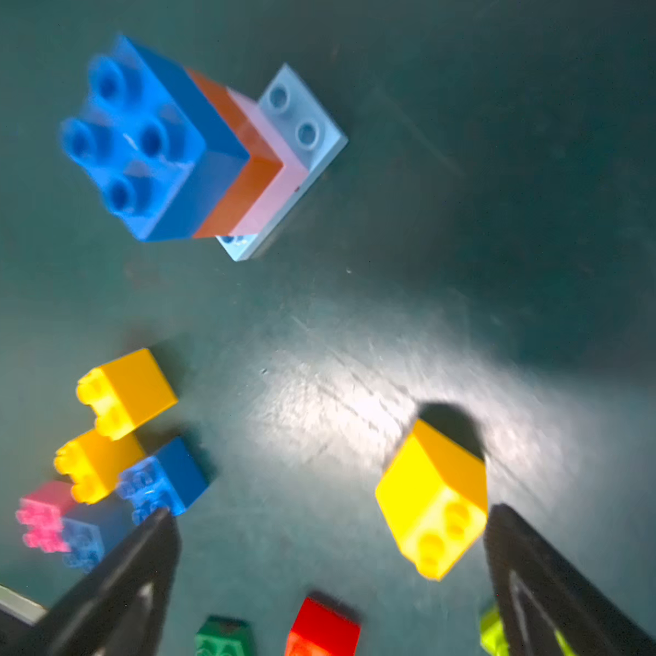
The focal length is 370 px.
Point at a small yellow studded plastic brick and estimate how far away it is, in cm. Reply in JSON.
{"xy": [91, 458], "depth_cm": 19.6}
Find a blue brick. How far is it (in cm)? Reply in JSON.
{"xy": [149, 138], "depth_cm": 9.2}
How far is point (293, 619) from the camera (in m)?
0.204
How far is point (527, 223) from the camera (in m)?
0.127
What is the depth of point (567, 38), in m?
0.114
